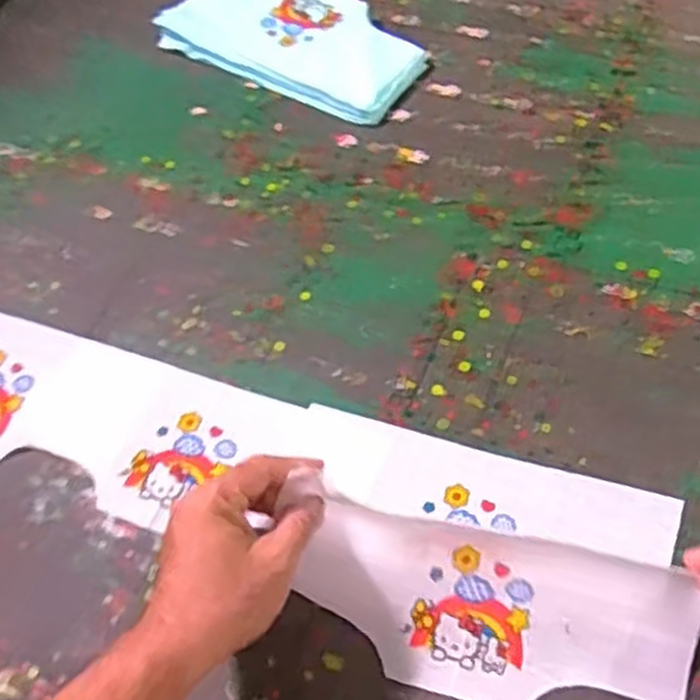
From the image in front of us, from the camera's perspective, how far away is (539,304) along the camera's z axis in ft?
2.19

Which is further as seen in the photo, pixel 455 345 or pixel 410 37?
pixel 410 37

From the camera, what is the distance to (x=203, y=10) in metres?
0.91

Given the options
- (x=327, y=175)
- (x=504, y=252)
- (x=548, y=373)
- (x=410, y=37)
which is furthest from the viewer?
(x=410, y=37)

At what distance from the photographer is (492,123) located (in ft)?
2.61

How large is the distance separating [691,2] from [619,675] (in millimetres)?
715

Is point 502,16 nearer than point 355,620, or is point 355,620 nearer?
point 355,620

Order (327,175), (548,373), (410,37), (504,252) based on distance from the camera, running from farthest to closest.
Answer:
(410,37) > (327,175) > (504,252) > (548,373)

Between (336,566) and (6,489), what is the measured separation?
27.9 cm

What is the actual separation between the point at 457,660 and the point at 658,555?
0.521ft

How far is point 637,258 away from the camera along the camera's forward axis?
687mm

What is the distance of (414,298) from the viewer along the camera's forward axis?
687 millimetres

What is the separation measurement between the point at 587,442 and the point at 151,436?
1.124 feet

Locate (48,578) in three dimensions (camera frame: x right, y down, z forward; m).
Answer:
(-0.218, 0.166, 0.576)

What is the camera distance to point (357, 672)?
52.4cm

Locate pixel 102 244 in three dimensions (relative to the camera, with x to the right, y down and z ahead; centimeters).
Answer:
(-23.1, -9.8, 76.1)

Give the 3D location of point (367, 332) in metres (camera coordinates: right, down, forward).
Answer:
(0.015, -0.014, 0.675)

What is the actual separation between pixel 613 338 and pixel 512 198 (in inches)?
6.88

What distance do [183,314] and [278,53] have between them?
1.073ft

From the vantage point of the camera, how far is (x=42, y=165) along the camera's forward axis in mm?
825

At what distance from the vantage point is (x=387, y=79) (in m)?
0.83

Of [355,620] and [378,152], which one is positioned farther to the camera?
[378,152]

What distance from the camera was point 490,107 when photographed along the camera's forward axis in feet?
2.65
